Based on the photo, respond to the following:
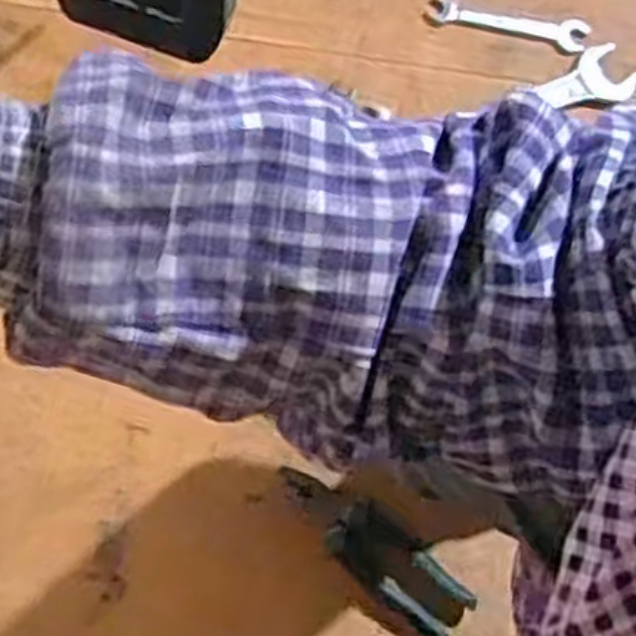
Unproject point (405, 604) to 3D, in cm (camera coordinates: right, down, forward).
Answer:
(7.3, 23.5, 88.7)

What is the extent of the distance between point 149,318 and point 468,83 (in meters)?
0.722

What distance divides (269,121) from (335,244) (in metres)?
0.044

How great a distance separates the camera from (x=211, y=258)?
0.321 meters

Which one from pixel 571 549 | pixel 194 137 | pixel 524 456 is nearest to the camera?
pixel 571 549

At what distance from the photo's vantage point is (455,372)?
33.6 cm

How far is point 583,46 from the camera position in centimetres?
97.6

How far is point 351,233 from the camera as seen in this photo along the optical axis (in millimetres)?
320

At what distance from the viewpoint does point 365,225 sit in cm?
32.1

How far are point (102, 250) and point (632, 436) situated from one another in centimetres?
15.7

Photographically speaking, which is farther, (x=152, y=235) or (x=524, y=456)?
(x=524, y=456)

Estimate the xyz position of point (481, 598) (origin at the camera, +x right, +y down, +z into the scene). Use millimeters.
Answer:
(137, 230, 888)

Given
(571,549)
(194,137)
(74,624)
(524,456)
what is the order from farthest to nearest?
(74,624) > (524,456) > (194,137) > (571,549)

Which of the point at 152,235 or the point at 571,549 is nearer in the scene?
the point at 571,549

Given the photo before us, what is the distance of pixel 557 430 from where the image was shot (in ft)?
1.083

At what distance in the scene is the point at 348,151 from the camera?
0.326 meters

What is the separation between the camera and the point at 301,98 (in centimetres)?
32.9

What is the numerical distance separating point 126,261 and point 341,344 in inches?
2.88

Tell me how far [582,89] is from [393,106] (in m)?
0.186

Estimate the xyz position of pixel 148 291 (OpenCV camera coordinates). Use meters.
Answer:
(-0.052, -0.009, 0.316)

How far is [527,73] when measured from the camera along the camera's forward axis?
38.52 inches

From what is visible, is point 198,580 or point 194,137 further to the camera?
point 198,580

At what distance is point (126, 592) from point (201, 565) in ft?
0.207
